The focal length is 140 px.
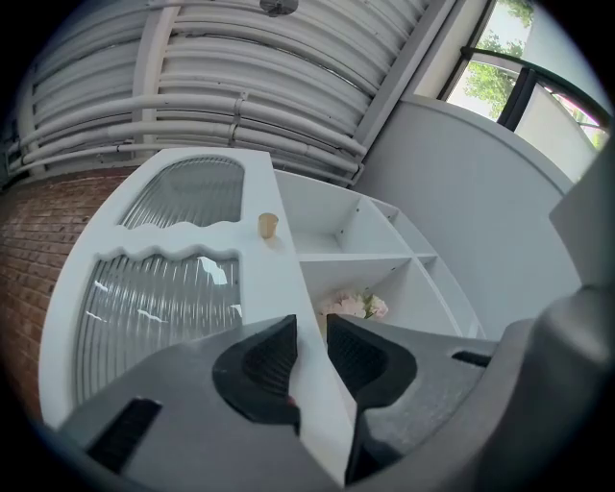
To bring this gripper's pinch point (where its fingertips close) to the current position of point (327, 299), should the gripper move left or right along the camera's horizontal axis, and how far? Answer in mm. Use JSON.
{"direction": "right", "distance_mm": 39}

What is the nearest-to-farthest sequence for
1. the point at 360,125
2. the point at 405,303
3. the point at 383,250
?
the point at 405,303 → the point at 383,250 → the point at 360,125

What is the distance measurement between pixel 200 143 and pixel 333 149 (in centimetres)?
114.9

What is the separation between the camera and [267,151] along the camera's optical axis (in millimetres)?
896

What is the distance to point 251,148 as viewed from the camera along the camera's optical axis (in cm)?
84.5

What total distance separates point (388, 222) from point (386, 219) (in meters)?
0.02

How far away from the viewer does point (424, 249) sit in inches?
22.51

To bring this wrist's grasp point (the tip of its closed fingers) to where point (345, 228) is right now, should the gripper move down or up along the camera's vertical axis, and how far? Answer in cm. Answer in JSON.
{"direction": "up", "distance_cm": 12.6}

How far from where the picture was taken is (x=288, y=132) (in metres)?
1.03

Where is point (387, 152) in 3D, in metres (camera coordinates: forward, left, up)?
(1.070, -0.695, 0.814)

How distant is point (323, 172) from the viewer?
113.4 centimetres

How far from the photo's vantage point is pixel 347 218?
628 mm

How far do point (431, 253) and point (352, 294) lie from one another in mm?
496

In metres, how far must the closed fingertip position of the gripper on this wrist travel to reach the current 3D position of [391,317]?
0.45

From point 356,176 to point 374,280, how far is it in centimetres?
110.5

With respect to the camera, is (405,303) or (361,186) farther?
(361,186)

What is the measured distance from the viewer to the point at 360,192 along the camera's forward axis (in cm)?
136.2

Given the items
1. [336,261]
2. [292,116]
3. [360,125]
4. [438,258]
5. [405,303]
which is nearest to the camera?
[336,261]

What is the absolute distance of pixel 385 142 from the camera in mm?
1073

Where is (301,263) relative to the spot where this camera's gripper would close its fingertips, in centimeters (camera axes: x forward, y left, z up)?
(10.6, 2.0, 2.4)

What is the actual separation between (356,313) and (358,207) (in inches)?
17.37

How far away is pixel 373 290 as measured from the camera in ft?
1.60

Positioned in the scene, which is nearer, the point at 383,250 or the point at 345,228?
the point at 383,250

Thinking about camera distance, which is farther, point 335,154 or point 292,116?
point 335,154

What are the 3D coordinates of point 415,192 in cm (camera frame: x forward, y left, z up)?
(88.8, -77.4, 37.5)

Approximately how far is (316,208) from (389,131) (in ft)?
4.02

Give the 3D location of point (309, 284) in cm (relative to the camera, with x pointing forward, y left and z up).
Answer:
(28.5, -0.2, -8.2)
